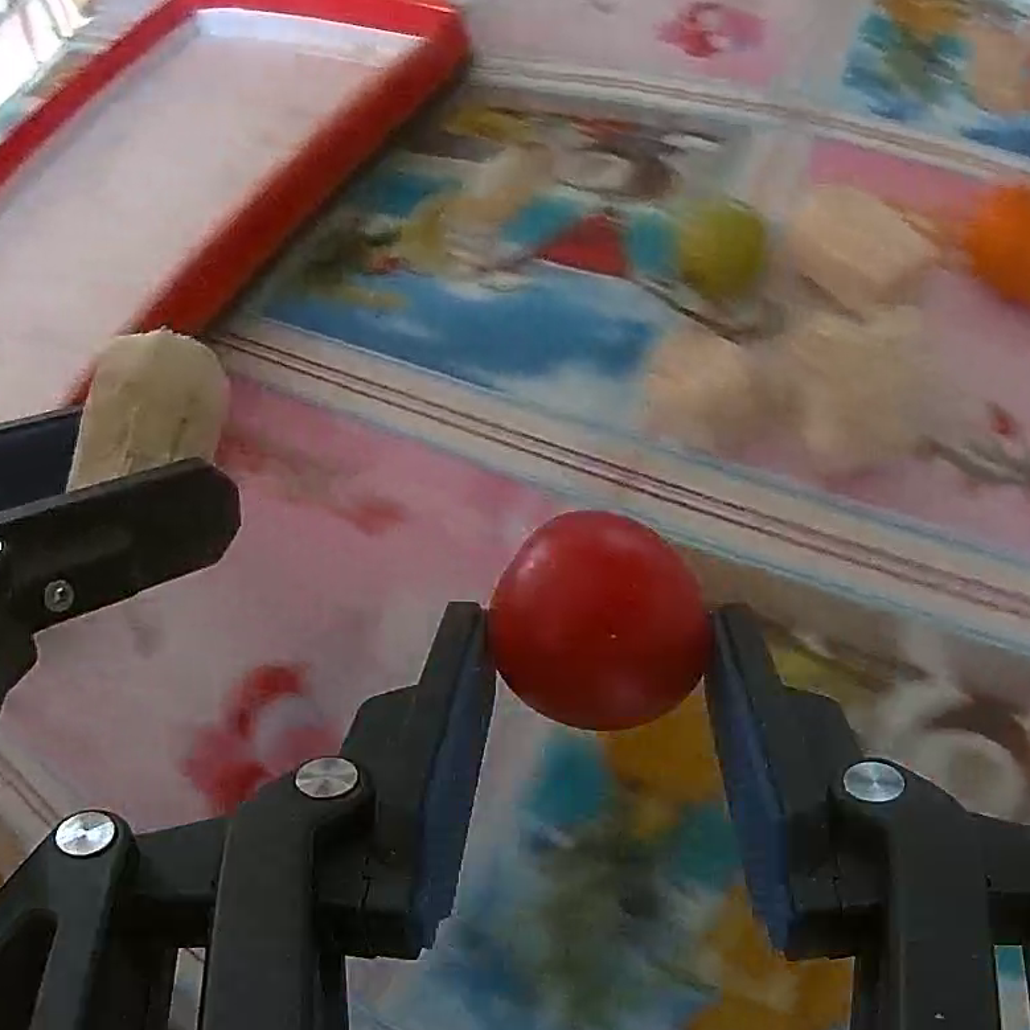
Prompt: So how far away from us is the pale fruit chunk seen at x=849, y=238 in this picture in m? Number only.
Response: 0.193

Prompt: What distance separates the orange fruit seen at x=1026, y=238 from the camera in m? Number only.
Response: 0.190

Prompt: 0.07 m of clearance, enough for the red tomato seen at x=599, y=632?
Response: Yes

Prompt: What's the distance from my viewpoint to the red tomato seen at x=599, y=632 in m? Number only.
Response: 0.107

